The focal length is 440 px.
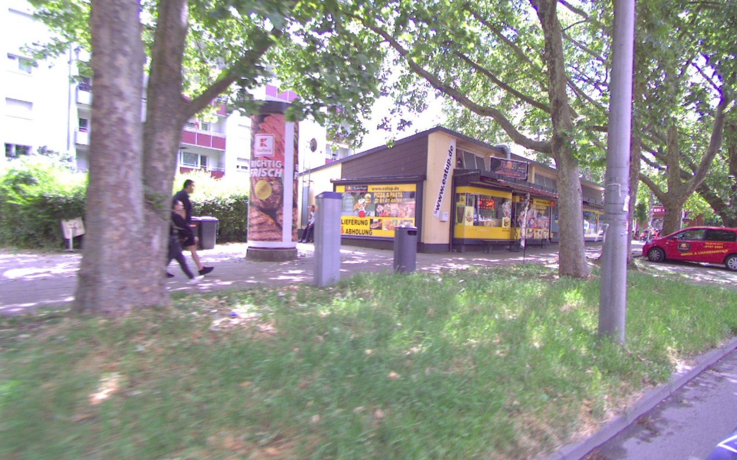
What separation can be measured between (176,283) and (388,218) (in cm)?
955

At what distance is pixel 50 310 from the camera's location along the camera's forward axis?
16.2 feet

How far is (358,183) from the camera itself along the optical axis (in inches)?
683

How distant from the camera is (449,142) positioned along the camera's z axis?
16051mm

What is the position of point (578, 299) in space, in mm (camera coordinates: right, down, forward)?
(3337, 1064, 6891)

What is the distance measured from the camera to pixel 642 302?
664cm

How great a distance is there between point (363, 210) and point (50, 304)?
12902 millimetres

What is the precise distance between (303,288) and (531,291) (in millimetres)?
3664

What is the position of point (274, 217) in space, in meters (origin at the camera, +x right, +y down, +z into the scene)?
(-2.55, -0.33, 12.04)

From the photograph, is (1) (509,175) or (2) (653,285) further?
(1) (509,175)

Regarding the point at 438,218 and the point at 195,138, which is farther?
the point at 195,138

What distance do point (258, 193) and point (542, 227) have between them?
14.4 meters

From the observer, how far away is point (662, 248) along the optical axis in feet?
54.3

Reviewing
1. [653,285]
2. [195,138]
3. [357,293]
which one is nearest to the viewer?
[357,293]

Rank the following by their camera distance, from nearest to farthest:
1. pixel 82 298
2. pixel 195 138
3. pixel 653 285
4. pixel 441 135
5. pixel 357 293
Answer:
pixel 82 298
pixel 357 293
pixel 653 285
pixel 441 135
pixel 195 138

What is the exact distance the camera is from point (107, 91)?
436 centimetres

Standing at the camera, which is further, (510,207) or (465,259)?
(510,207)

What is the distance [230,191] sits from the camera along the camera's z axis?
17364 mm

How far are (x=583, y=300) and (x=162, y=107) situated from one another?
6620 millimetres

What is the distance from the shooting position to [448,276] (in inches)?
321

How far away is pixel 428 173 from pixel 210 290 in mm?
10301

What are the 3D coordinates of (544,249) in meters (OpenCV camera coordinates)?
(7.52, 0.80, 18.60)

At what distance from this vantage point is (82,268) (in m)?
4.27
